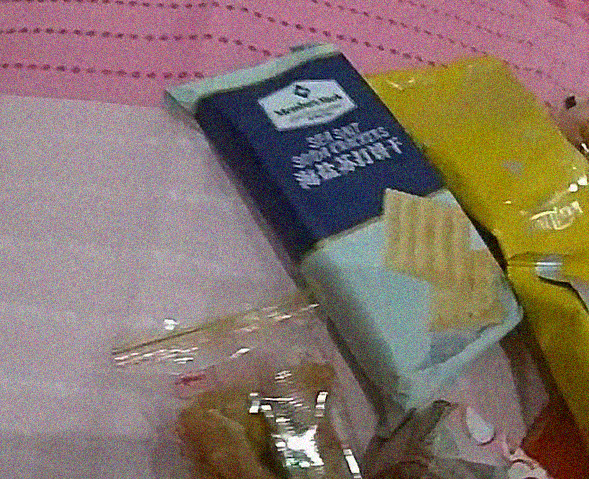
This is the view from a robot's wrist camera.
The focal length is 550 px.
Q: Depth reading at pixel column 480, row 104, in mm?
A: 196
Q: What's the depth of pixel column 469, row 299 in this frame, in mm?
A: 151
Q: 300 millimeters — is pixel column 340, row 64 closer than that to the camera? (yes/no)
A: Yes.
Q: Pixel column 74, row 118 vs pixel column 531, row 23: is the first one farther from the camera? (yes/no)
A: No.
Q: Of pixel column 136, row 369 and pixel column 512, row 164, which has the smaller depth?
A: pixel column 136, row 369
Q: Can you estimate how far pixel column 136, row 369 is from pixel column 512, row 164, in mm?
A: 136
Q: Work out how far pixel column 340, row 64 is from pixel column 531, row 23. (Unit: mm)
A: 142
